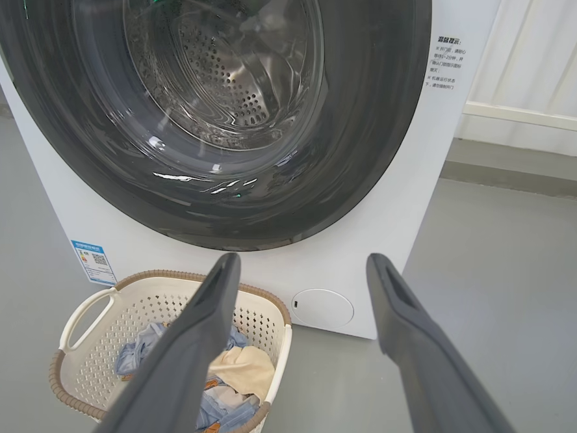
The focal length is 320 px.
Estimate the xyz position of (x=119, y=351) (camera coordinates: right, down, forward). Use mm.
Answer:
(-255, 203, 488)

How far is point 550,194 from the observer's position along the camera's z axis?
41.03 inches

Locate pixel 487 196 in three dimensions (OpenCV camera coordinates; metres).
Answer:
(0.632, -0.065, 1.013)

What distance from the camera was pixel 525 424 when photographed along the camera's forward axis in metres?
0.469

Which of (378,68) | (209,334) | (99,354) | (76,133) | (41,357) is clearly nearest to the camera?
(209,334)

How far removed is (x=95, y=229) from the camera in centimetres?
52.2

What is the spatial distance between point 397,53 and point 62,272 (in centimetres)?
72.6

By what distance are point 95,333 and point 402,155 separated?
18.07 inches

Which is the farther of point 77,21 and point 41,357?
point 41,357

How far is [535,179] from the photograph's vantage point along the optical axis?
1.031 m

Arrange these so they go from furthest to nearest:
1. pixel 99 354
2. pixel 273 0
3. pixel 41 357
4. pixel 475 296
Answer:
pixel 475 296 > pixel 41 357 > pixel 99 354 > pixel 273 0

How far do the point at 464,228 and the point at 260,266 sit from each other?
638 millimetres

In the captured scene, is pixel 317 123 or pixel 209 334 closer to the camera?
pixel 209 334

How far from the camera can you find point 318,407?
48.3 cm

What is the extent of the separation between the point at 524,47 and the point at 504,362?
93.9cm

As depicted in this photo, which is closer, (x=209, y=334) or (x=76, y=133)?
(x=209, y=334)

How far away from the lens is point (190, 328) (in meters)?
0.069

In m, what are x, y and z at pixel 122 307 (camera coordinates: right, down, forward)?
(-0.249, 0.136, 0.485)

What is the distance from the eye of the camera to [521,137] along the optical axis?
3.861 ft

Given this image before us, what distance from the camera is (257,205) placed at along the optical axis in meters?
0.392

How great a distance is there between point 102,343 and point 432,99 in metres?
0.521

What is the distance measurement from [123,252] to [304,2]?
462mm

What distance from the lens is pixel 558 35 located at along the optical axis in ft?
2.998
